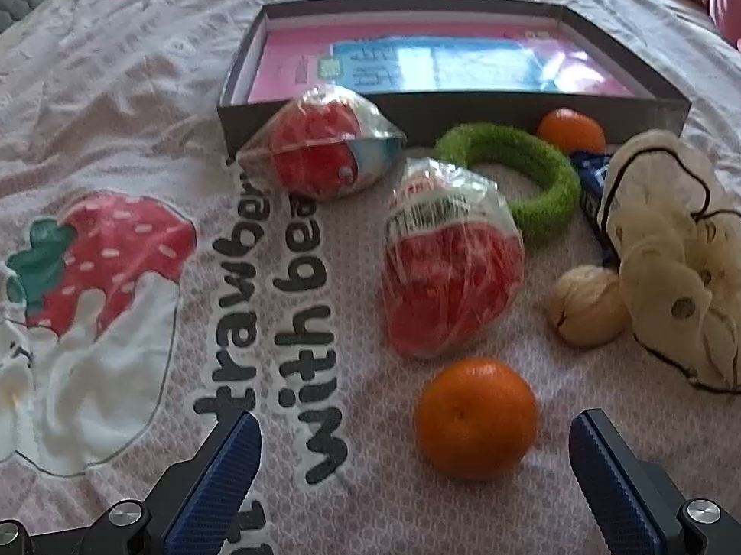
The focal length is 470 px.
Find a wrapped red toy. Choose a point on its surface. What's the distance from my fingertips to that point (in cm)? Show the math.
Where the fingertips would meet: pixel (418, 412), depth ≈ 13.1 cm
Wrapped red toy: pixel (449, 266), depth ≈ 15.8 cm
Ahead = object depth − fingertip depth = 15.8 − 13.1 = 2.7 cm
Right of the fingertips ≈ 1.0 cm
Down from the fingertips ≈ -4.3 cm
Total distance = √(ahead² + right² + down²) = √(2.7² + 1.0² + (-4.3)²) = 5.2 cm
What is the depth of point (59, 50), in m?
0.355
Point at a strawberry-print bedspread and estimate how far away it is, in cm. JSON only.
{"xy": [43, 132], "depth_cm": 25.7}
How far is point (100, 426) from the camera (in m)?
0.139
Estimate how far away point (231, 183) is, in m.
0.229
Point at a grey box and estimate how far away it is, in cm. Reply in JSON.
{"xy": [464, 111], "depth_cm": 25.0}
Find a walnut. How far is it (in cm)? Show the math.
Position in the image: (587, 306)
Opposite edges: (574, 267), (596, 347)
Span in the image = √((596 − 574)² + (347 − 267)²) = 83 px
Physical span ≈ 3.3 cm
Depth = focal length × physical span / span in the image = 470 × 3.3 / 83 = 18.7 cm
